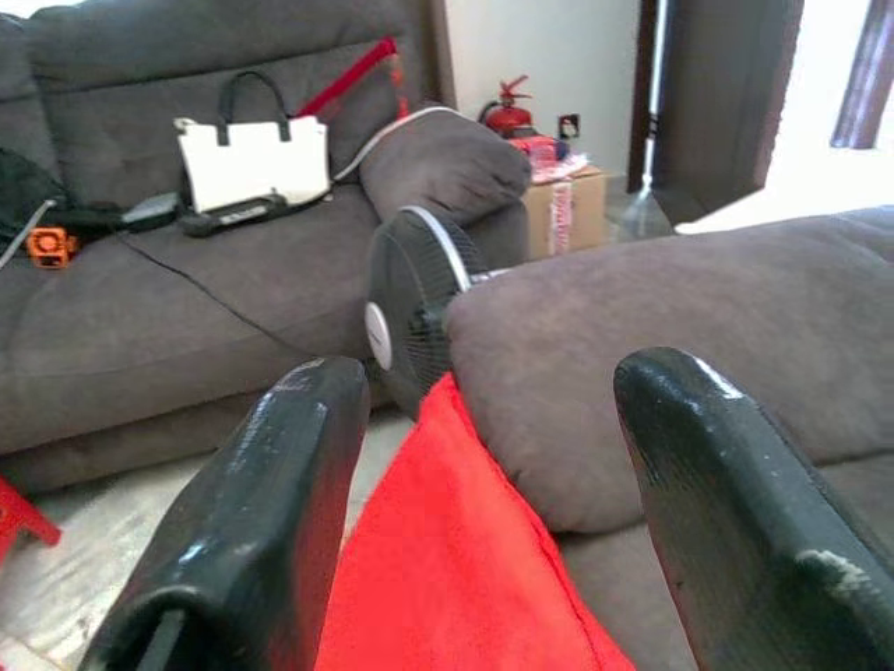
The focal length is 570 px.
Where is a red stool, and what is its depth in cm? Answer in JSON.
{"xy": [38, 524], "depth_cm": 101.7}
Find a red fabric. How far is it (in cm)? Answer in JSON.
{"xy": [451, 579], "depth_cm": 42.0}
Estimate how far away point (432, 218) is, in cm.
74.6
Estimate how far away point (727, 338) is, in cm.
48.5
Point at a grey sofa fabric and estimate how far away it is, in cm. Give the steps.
Pixel: (444, 164)
Edges: (374, 204), (504, 141)
Size in the image = sqrt((504 - 374)^2 + (204 - 141)^2) = 144 px
True size: about 26.1 cm
Distance from the camera = focal length * true size / size in the image = 570 * 26.1 / 144 = 103.3 cm
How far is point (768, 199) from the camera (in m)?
1.180
